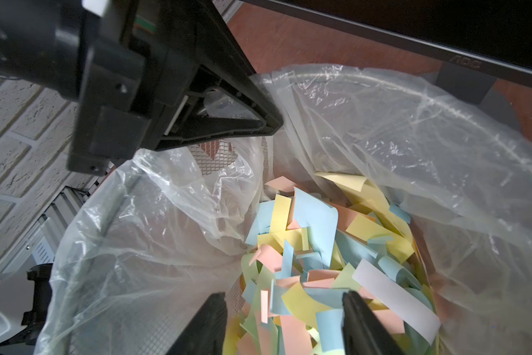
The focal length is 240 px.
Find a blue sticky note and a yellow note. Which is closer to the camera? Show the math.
Blue sticky note: at (330, 319), depth ≈ 15.9 cm
Yellow note: at (283, 202), depth ≈ 22.6 cm
Comparison: 15.9 < 22.6
Answer: blue sticky note
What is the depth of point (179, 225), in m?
0.17
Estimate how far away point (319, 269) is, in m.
0.20
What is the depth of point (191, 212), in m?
0.16
